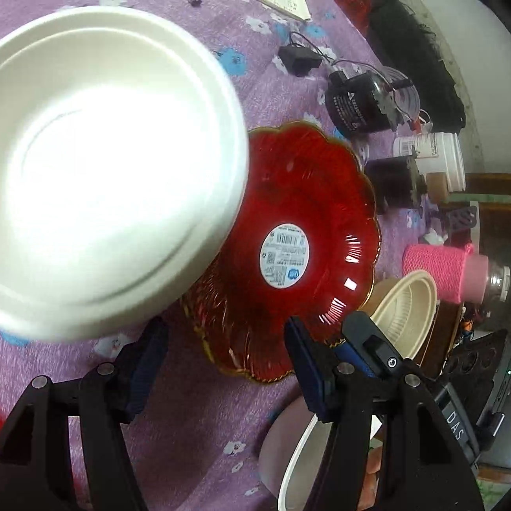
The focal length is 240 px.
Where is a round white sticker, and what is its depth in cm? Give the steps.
Position in the image: (285, 256)
Opposite edges: (284, 223), (284, 288)
Apparent size = 288 - 223 = 65 px
Real size ~ 4.4 cm
Depth = focal length * real size / apparent size = 240 * 4.4 / 65 = 16.2 cm
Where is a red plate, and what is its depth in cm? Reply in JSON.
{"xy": [316, 220], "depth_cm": 16.4}
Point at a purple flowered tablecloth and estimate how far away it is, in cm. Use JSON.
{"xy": [194, 432], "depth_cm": 14.0}
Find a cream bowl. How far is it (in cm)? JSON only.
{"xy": [407, 307], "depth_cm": 24.8}
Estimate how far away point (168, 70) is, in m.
0.076
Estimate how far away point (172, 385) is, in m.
0.130
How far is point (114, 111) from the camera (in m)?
0.089
